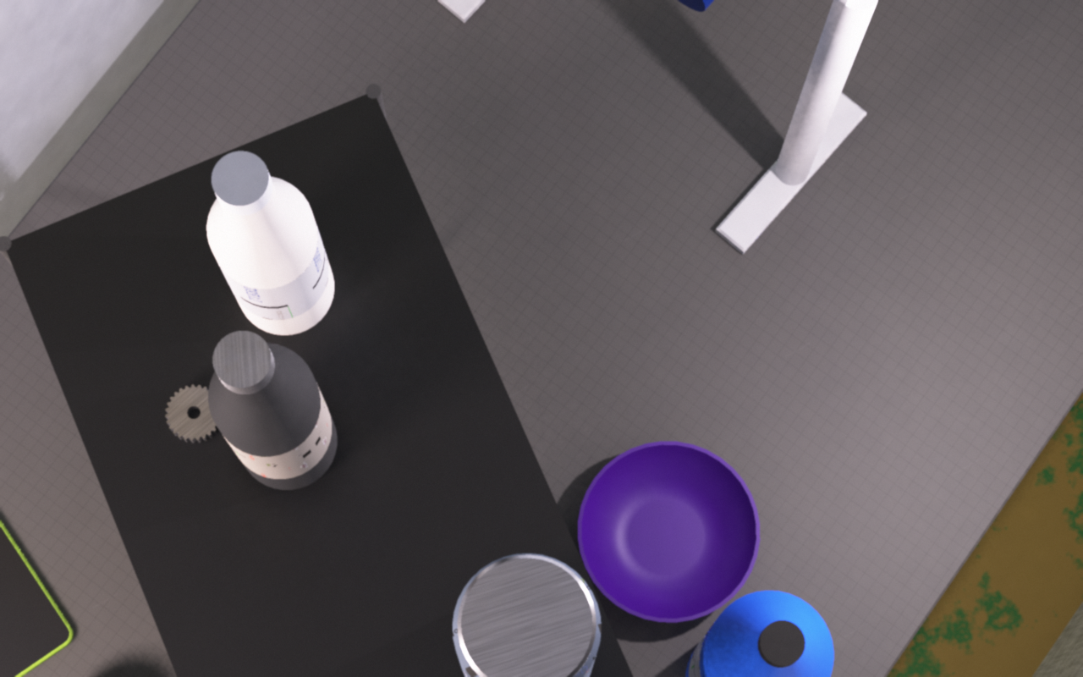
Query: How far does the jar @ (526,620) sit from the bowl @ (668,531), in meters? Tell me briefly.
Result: Looks like 0.63 m.
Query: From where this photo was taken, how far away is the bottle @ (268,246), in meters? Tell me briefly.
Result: About 1.26 m.
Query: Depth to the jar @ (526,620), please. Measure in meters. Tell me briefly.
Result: Roughly 1.23 m.
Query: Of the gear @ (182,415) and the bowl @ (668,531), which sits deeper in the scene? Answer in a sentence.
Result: The bowl is farther.
